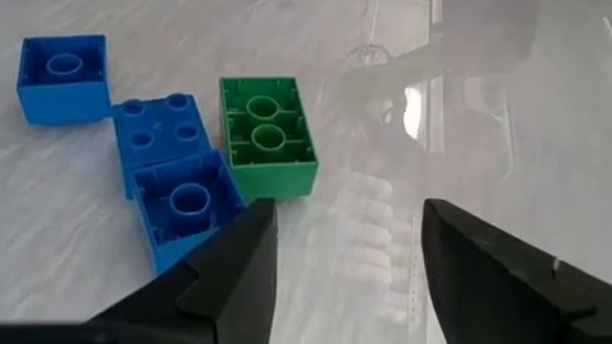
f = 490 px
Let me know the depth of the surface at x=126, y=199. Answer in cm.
17.4 cm
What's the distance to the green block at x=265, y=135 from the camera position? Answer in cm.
18.4 cm
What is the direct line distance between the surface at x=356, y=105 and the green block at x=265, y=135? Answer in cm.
6.8 cm
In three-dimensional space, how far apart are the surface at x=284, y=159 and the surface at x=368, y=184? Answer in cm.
4.3 cm
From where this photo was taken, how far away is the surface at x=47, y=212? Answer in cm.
17.2 cm
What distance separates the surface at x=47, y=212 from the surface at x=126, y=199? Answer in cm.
2.8 cm
